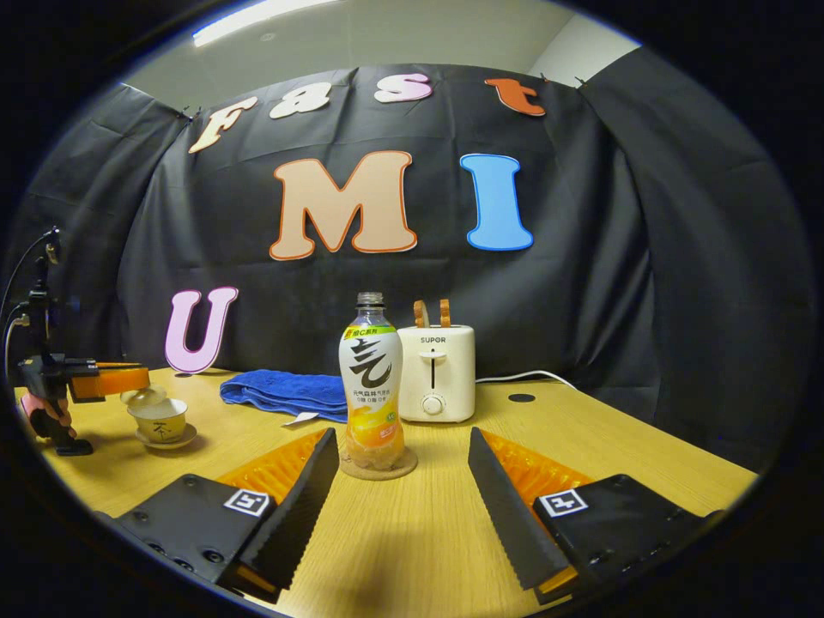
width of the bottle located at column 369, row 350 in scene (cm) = 5.4
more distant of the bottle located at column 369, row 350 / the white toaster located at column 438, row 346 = white toaster
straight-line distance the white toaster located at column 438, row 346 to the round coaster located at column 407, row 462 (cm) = 18.8
